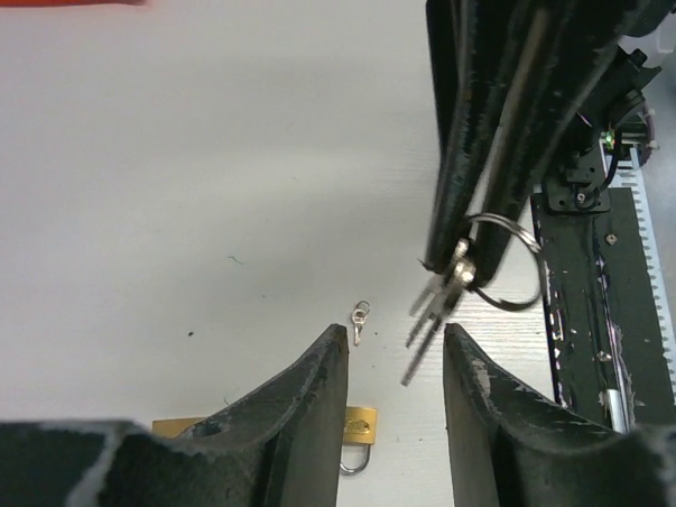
lateral correction for the small brass padlock near x=359, y=415: Left
the small brass padlock near x=359, y=415 depth value: 43.7cm
